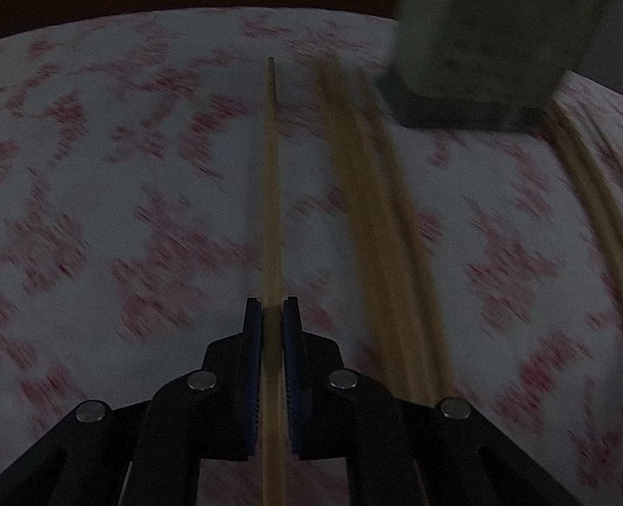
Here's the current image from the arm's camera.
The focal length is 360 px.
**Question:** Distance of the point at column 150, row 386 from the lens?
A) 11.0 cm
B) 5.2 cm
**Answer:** A

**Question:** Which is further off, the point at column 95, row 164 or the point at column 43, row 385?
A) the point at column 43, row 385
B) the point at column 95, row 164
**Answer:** B

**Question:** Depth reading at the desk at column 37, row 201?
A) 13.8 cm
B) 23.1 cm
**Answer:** A

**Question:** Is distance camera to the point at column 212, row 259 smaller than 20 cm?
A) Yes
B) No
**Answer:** A

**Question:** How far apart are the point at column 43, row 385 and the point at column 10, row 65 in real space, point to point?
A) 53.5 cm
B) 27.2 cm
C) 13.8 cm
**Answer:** B

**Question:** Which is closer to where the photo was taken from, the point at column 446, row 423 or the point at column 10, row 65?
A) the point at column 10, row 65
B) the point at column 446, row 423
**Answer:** B

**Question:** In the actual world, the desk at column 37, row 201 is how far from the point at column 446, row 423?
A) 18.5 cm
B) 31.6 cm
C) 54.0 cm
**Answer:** A

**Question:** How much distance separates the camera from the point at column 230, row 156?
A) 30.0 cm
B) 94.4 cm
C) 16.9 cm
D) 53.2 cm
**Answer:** C

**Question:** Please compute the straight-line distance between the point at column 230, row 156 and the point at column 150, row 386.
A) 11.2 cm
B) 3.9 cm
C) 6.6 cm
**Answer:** A

